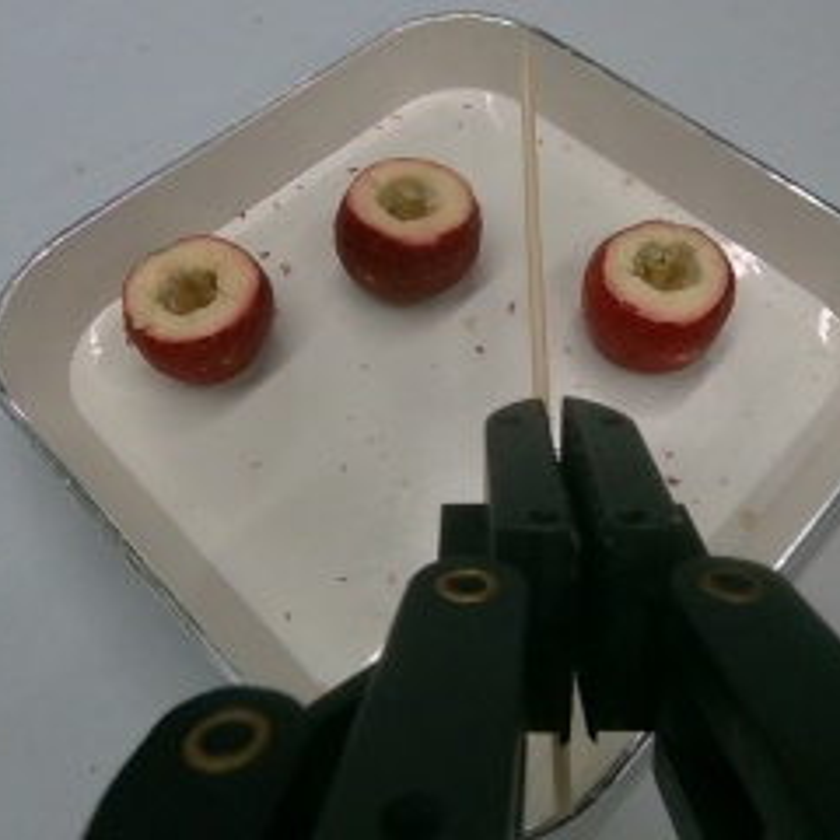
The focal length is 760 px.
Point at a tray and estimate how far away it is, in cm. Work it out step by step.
Position in the image: (267, 481)
Edges: (145, 570), (782, 177)
Apparent span = sqrt((782 - 145)**2 + (570 - 177)**2) = 748 px
True span ~ 15.3 cm
Depth = focal length * true span / apparent span = 760 * 15.3 / 748 = 15.5 cm
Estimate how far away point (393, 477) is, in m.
0.150
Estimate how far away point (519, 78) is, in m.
0.199
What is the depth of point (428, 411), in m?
0.157
